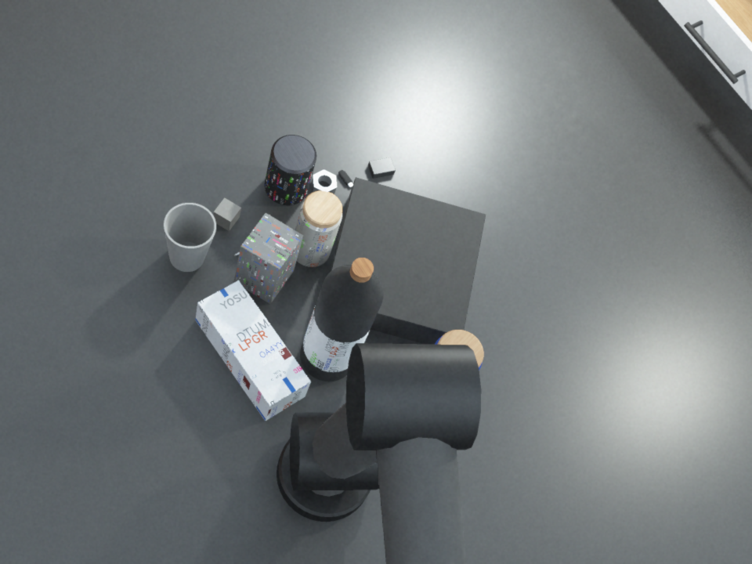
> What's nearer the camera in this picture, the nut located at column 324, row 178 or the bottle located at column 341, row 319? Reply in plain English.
The bottle, by the look of it.
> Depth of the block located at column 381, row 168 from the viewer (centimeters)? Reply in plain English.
Roughly 201 cm.
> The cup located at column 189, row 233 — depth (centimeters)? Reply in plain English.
Close to 187 cm.
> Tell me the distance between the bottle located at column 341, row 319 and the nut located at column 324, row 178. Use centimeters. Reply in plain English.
approx 42 cm
